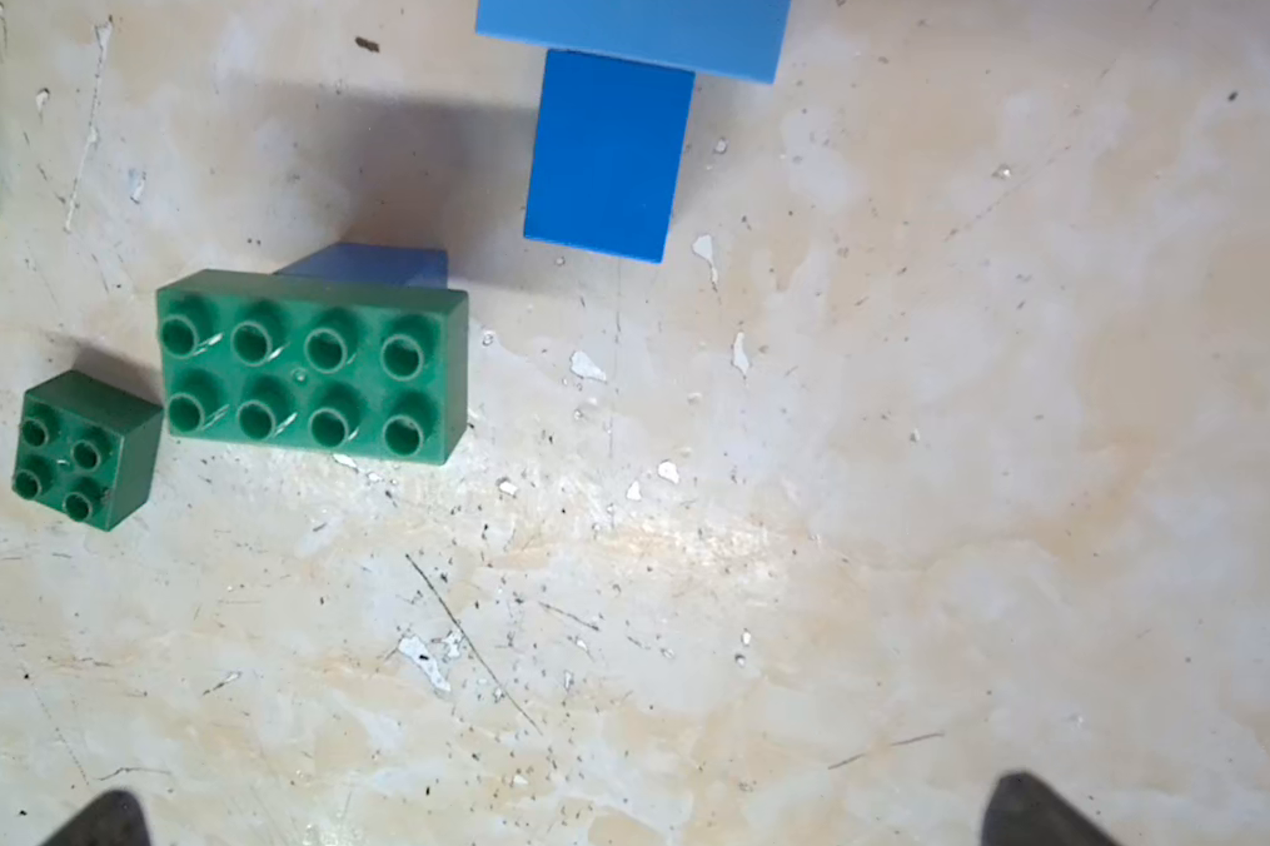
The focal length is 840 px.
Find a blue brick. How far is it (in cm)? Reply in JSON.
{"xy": [611, 105], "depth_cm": 17.9}
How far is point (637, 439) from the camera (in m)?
0.232
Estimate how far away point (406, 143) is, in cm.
22.0
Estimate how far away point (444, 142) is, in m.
0.218
